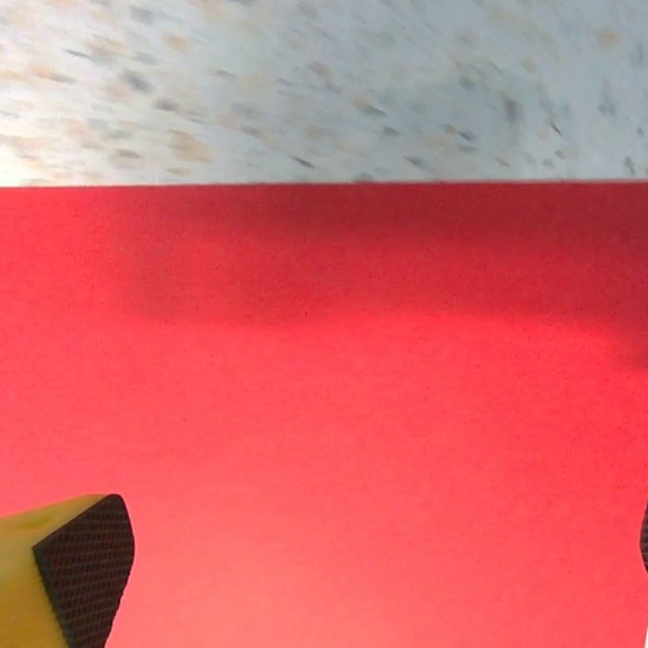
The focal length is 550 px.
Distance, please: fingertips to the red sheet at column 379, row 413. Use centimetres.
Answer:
3.8
